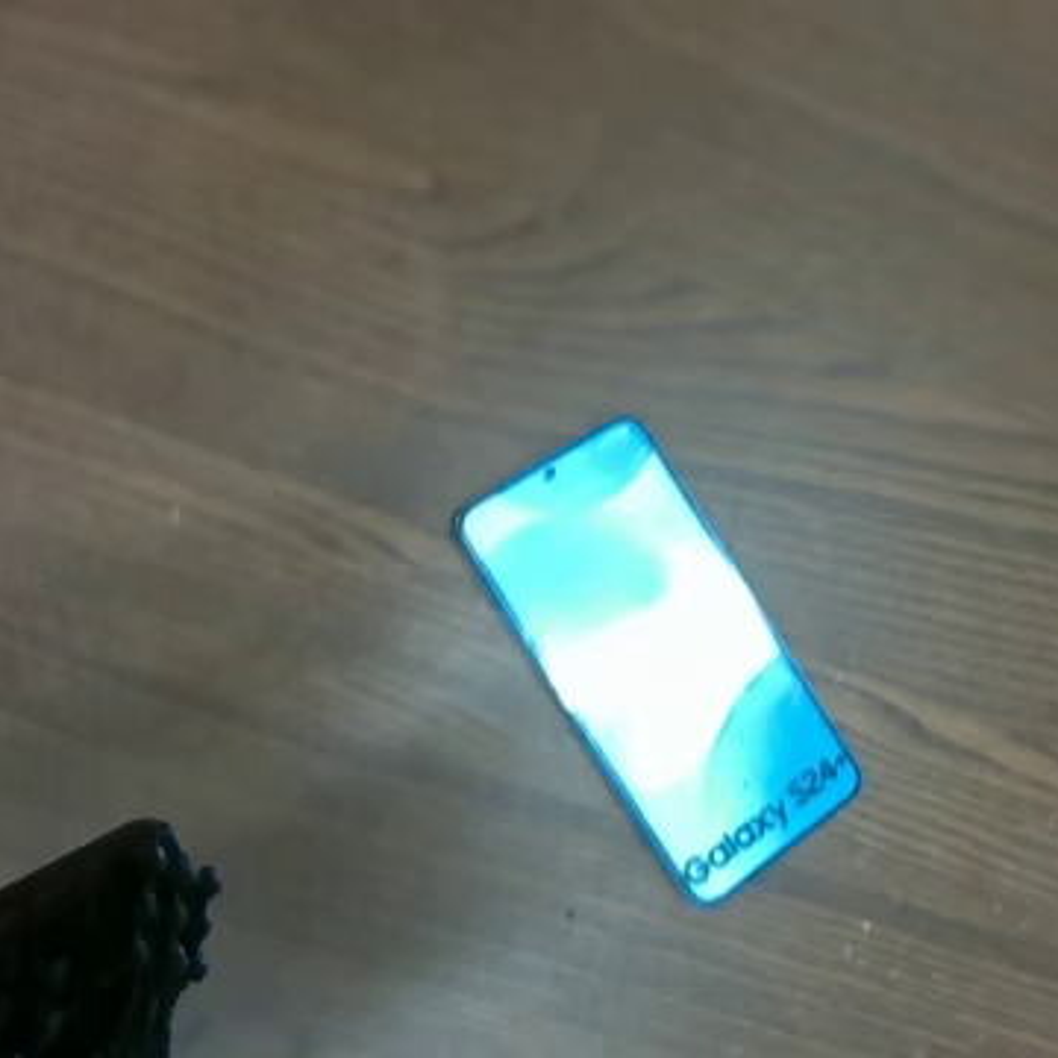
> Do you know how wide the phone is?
7.4 cm
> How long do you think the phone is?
15.5 cm
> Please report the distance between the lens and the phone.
32.7 cm
